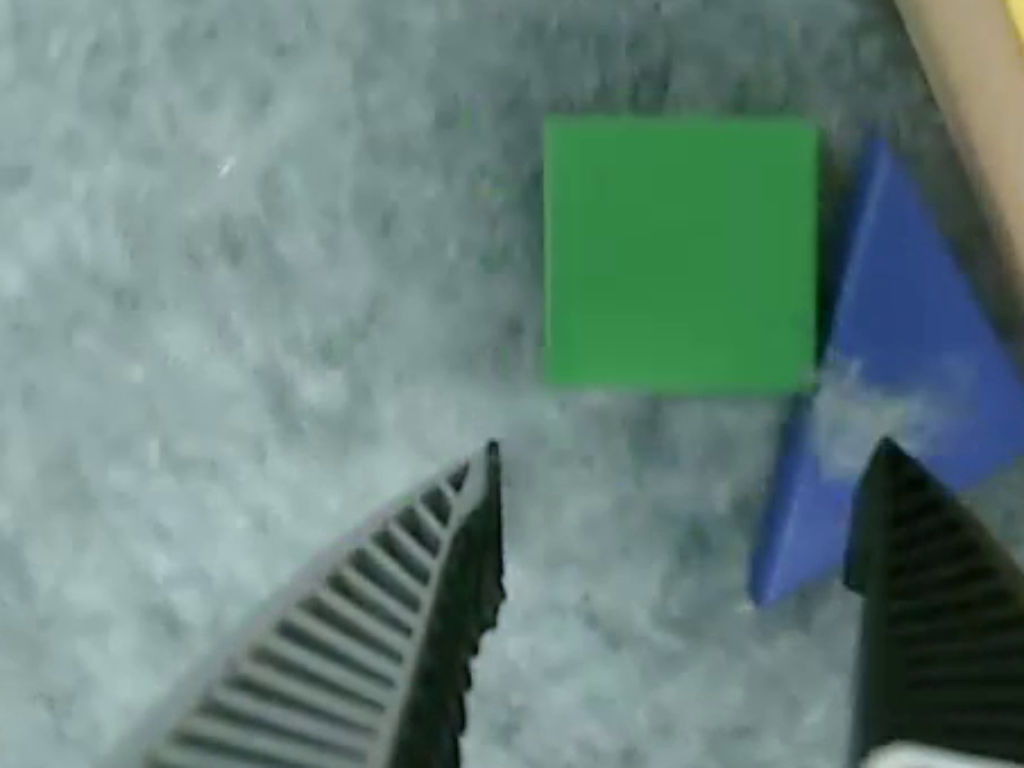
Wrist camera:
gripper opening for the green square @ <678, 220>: 3.5 cm
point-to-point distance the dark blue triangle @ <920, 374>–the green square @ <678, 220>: 3.9 cm
